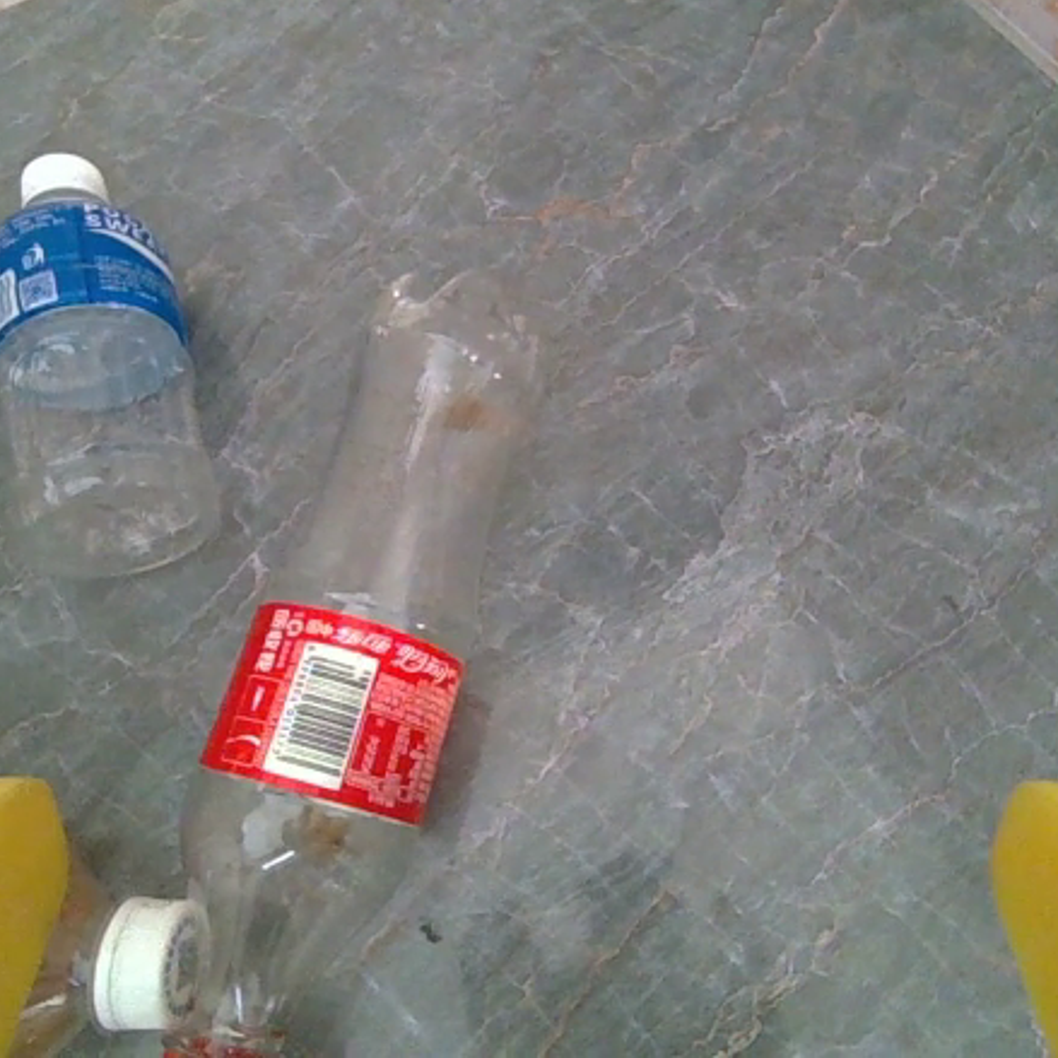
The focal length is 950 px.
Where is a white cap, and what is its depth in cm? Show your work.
Location: (155, 950)
Opposite edges: (95, 965), (203, 965)
Apparent size = 203 − 95 = 108 px
Real size ≈ 2.6 cm
Distance = focal length × real size / apparent size = 950 × 2.6 / 108 = 22.9 cm
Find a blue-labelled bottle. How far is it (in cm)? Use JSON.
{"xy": [78, 297], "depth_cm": 30.3}
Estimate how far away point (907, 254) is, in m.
0.348
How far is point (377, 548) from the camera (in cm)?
27.4
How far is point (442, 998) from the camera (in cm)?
26.1
